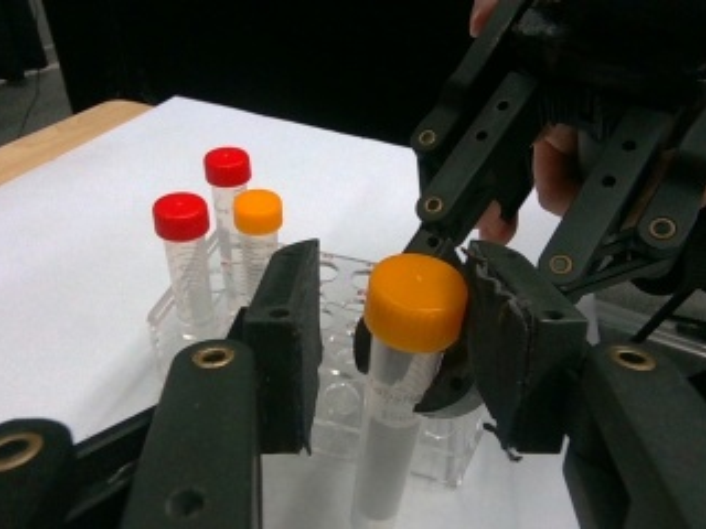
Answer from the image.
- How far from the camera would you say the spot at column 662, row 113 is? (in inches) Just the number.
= 4.6
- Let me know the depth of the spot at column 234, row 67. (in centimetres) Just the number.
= 118.9
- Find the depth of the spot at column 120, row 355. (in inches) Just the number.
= 11.1
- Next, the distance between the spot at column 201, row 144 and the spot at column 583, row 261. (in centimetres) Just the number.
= 46.8
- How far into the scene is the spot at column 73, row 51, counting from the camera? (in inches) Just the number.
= 51.4
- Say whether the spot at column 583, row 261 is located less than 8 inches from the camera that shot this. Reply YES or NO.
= YES.
